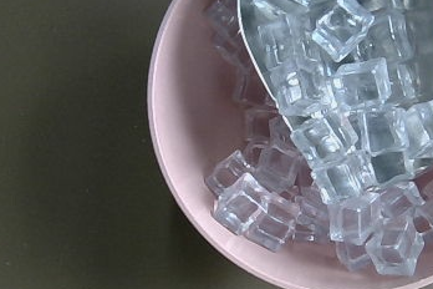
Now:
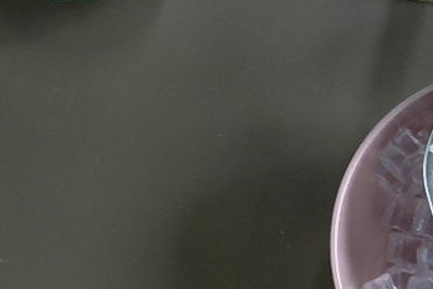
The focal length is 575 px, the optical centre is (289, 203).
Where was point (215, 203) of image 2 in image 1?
[58, 102]
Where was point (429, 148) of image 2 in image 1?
[252, 1]
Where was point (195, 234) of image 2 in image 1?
[41, 139]
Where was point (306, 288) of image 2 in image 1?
hidden
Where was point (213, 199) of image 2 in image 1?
[55, 99]
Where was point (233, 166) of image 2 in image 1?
[72, 59]
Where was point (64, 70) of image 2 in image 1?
out of view
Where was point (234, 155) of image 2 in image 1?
[71, 47]
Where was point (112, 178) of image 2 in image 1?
out of view
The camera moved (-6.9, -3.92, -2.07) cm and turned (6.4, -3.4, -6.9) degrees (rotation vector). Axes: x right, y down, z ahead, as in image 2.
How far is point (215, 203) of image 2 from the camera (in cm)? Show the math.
Same point in image 1: (58, 102)
Lens distortion: small
Corrected for the turn = (58, 102) rotated by (-6.4, 3.4, 6.9) degrees = (109, 145)
Parallax in x = 109 - 215 = -106 px
Pixels from centre = 109 - 289 = -180 px
Depth = (focal length · move right - pixels from centre · move ahead) / parallax = (575 · (-6.9) - (-180) · (-2.07)) / (-106) = (-3967.5 - 372.6) / (-106) = -4340.1 / (-106) = 40.9 cm
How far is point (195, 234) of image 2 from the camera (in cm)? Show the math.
Same point in image 1: (41, 139)
Lens distortion: small
Corrected for the turn = (41, 139) rotated by (-6.4, 3.4, 6.9) degrees = (88, 178)
Parallax in x = 88 - 195 = -107 px
Pixels from centre = 88 - 289 = -201 px
Depth = (focal length · move right - pixels from centre · move ahead) / parallax = (575 · (-6.9) - (-201) · (-2.07)) / (-107) = (-3967.5 - 416.07) / (-107) = -4383.57 / (-107) = 41.0 cm
